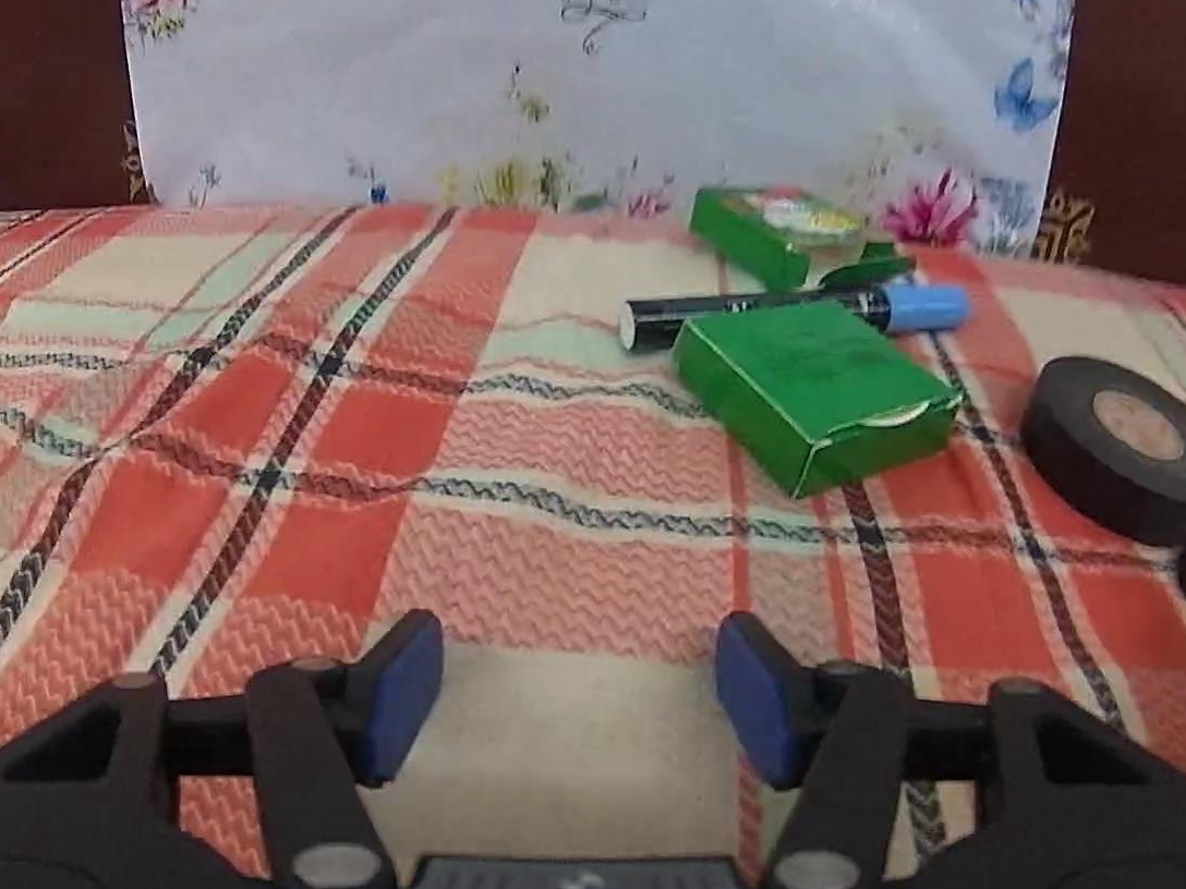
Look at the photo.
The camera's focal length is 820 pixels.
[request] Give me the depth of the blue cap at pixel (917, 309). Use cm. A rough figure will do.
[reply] 26 centimeters
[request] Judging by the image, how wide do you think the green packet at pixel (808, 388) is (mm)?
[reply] 67 millimeters
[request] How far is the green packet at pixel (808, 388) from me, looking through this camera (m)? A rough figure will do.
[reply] 0.20 meters
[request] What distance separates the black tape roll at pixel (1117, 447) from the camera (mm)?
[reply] 193 millimeters
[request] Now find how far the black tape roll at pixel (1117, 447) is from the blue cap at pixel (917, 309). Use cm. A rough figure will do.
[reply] 9 centimeters
